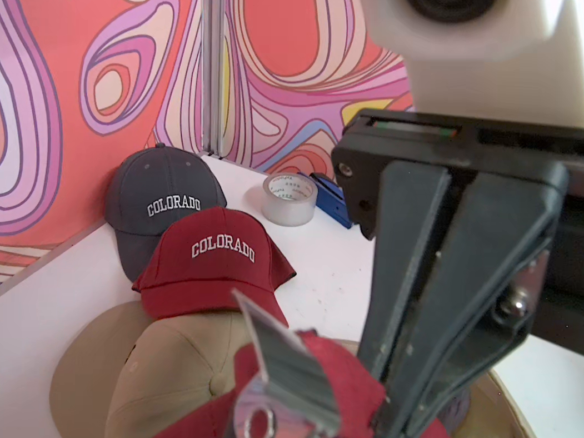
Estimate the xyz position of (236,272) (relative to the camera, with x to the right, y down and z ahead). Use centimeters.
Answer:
(-6.6, 5.8, 43.7)

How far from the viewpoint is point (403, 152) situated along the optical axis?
136mm

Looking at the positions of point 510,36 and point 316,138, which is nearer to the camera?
point 510,36

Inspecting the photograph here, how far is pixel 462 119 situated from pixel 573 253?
0.175 feet

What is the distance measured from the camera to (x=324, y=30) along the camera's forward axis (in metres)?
0.67

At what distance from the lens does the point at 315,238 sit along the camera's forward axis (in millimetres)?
632

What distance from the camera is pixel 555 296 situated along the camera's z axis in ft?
0.47

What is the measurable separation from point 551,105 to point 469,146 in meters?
0.02

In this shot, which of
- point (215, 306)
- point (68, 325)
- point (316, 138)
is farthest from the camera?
point (316, 138)

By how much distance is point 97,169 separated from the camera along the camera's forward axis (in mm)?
590

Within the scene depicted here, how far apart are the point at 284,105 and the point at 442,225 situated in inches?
27.10

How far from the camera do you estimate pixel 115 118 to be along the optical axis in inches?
23.50

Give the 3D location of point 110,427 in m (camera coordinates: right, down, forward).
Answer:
(-0.145, 0.155, 0.290)

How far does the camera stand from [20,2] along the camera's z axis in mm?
410

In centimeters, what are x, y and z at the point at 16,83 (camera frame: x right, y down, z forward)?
(-34.9, -16.0, 43.2)

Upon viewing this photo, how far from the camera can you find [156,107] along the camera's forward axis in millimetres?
684

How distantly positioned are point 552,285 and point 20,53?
0.56m

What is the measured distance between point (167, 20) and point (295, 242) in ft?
1.43

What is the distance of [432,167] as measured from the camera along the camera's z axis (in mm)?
129

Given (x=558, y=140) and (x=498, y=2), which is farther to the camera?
(x=558, y=140)

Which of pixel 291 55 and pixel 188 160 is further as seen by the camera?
pixel 291 55

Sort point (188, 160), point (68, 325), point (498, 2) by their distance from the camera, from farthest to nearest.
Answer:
point (188, 160) → point (68, 325) → point (498, 2)
